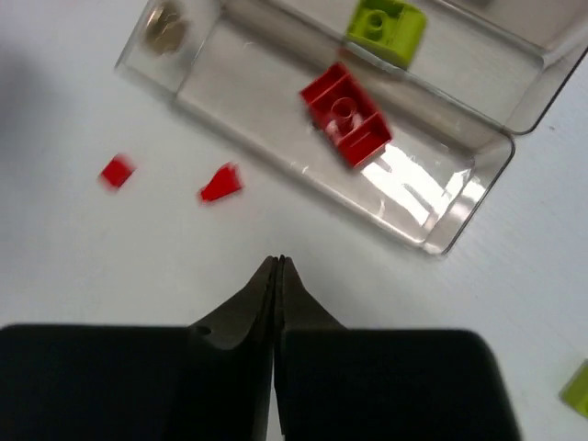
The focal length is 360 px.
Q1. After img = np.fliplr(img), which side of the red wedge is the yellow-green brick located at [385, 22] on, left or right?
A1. Left

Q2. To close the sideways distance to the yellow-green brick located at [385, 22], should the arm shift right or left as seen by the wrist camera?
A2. Right

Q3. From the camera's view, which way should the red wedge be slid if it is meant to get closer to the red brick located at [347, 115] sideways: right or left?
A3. Right

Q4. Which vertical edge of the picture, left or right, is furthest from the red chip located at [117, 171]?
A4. Right

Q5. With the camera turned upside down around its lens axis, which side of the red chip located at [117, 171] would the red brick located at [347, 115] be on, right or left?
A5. Left

